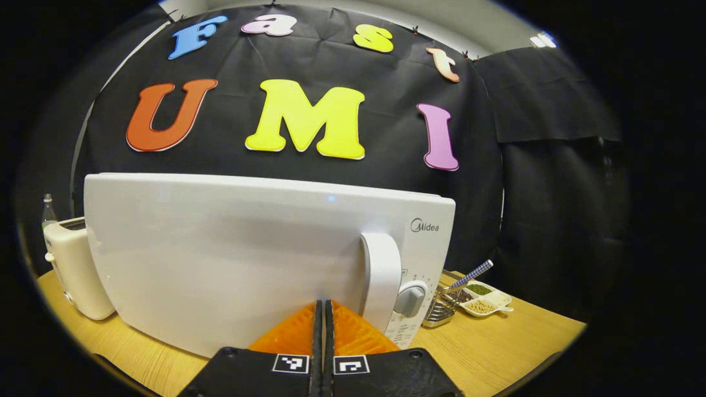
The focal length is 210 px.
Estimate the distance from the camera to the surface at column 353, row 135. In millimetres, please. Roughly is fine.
584
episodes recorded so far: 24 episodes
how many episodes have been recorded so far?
24 episodes
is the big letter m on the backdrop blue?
no, it's yellow
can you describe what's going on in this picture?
a gripper with orange fingers is in front of a white appliance on a wooden table, with a few other kitchen things around it. behind it hangs a black cloth backdrop with big colourful letters on it. it's a wide fisheye view with dark edges.
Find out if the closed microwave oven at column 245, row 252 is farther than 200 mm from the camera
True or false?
False
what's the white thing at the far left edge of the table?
looks like a toaster
